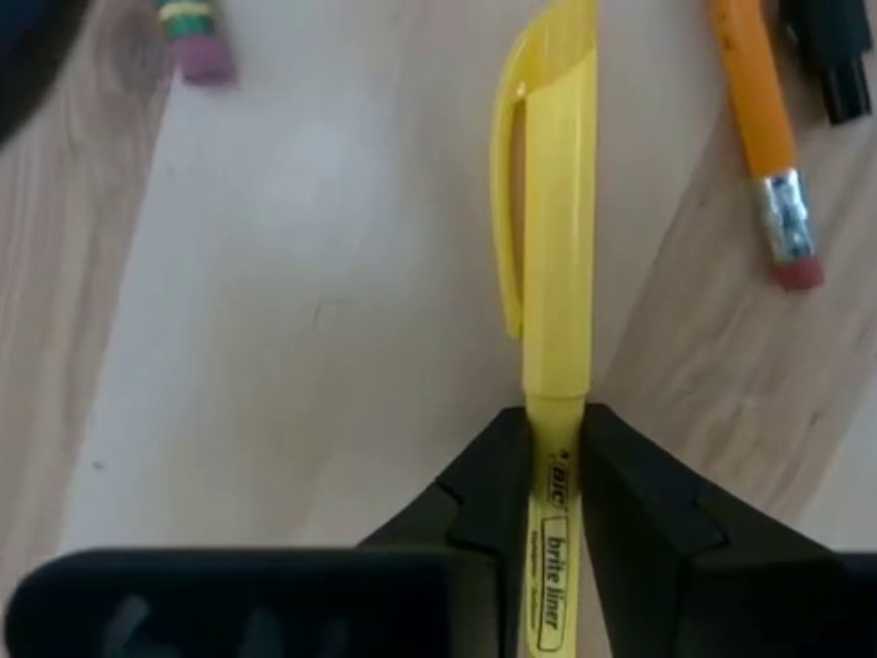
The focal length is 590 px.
Shift needed to aim at the yellow highlighter pen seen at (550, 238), excluding any forward motion (centimeters)?
0.4 centimetres to the left, then 4.0 centimetres up.
In tool terms, how much left/right and up/down until the tool tip points at the pink eraser (centimeters)?
3.4 centimetres to the right, then 3.4 centimetres up.
What's the distance from my viewpoint to the pink eraser (centimeters)?
8.8 centimetres.
